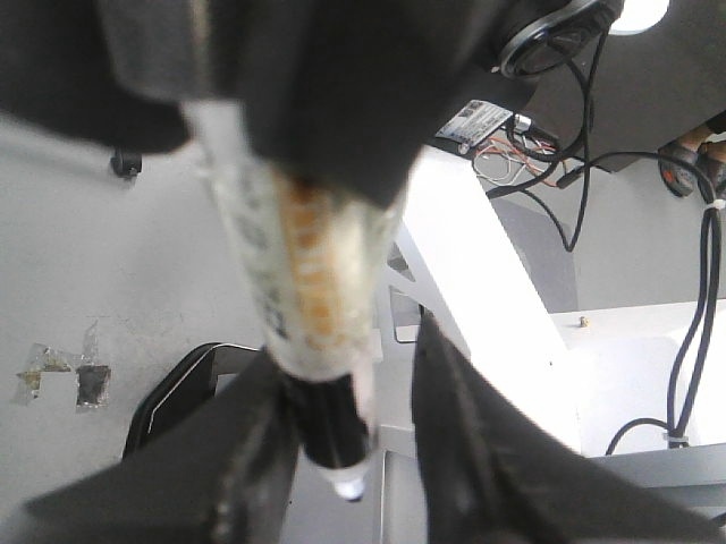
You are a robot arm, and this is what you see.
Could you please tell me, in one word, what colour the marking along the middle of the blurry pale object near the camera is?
Orange
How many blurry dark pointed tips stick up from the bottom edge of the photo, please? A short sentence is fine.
There are two dark pointed tips.
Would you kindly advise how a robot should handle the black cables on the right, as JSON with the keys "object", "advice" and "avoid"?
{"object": "black cables", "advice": "move them slowly and gently, leaving some slack", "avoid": "pulling, snagging or sharply bending them"}
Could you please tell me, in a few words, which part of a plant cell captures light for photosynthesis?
The chloroplast
Which of the two, the marker @ (318, 306) or the spot at (53, 452), is further from the camera?
The spot at (53, 452)
